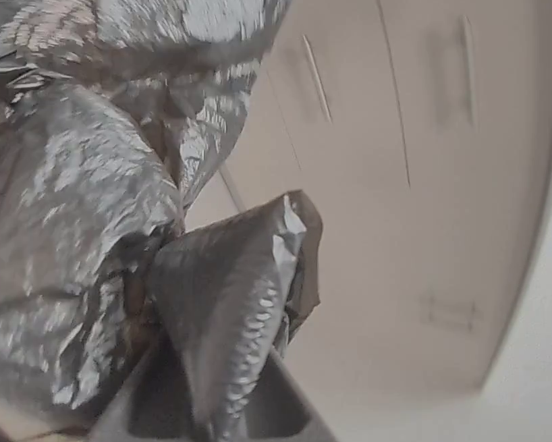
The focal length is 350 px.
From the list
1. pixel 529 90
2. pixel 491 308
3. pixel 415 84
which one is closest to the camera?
pixel 529 90

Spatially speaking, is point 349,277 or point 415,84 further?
point 349,277

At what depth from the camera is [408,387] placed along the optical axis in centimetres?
110.5

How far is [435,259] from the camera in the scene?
699mm

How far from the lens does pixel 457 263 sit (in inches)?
26.47

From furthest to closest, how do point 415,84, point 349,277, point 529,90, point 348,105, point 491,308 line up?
1. point 349,277
2. point 491,308
3. point 348,105
4. point 415,84
5. point 529,90

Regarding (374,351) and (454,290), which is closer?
(454,290)

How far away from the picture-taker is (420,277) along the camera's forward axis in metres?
0.765

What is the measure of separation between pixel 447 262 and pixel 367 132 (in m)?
0.320

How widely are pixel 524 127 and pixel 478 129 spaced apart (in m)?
0.063

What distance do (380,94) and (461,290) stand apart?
46.6 centimetres

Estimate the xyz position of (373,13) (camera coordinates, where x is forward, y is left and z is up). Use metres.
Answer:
(0.402, -0.138, 0.260)

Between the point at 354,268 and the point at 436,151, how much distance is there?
428 mm

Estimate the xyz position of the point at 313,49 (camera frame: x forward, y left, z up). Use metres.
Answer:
(0.492, -0.065, 0.255)

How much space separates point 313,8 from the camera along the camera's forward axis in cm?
43.9

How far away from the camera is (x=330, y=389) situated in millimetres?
1175

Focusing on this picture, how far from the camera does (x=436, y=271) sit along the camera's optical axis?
72.6cm

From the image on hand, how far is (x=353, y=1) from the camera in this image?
40.2 centimetres

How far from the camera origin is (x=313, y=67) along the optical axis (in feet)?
1.698

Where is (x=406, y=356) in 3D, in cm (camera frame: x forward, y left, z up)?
(108.5, -40.3, -42.5)

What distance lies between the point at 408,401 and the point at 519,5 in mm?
1109

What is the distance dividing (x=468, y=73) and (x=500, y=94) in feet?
0.160

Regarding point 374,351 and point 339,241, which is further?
point 374,351
